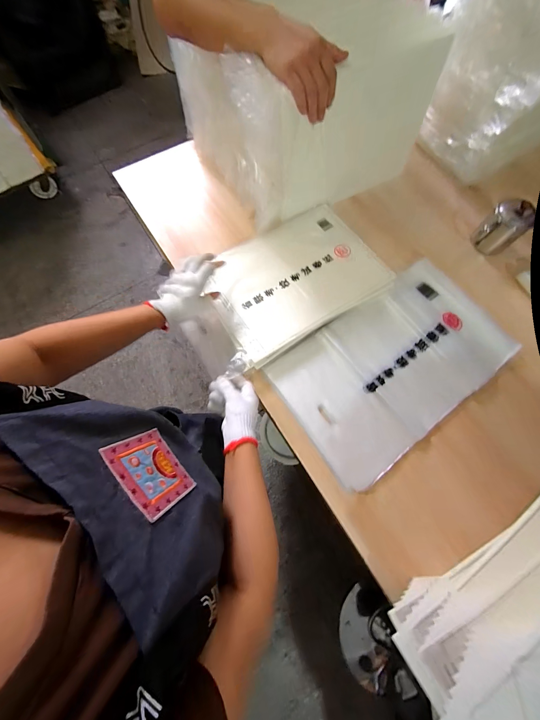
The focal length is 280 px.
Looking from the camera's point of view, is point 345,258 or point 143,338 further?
point 143,338

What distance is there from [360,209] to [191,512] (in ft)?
2.480

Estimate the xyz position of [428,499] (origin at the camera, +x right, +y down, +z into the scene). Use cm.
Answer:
(29.5, 25.8, 51.5)

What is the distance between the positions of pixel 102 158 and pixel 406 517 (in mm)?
2642

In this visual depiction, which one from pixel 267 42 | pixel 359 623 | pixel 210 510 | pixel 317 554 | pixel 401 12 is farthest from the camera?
pixel 317 554

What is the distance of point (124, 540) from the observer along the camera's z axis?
8.25 inches

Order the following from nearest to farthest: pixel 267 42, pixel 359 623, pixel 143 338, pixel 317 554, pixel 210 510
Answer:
1. pixel 210 510
2. pixel 267 42
3. pixel 359 623
4. pixel 317 554
5. pixel 143 338

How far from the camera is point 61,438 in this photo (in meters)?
0.232

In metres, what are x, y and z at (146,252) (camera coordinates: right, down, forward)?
(-0.741, -0.644, 1.661)

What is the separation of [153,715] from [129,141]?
2.727 m

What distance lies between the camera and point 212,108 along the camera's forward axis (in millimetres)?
652

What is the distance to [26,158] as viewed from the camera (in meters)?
1.438

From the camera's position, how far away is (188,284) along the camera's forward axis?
51.1 cm

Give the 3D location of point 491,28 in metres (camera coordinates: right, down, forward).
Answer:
(0.435, -0.653, 0.546)

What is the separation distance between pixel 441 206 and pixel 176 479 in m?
0.851

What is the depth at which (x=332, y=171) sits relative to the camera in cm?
63.2

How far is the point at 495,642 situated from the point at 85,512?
414 millimetres

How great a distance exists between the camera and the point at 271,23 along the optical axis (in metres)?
0.438

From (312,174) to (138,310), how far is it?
479 millimetres

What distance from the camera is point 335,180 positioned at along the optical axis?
0.658m

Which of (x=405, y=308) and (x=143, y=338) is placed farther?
(x=143, y=338)

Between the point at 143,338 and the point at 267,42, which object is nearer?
the point at 267,42

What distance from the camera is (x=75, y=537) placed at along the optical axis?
178mm
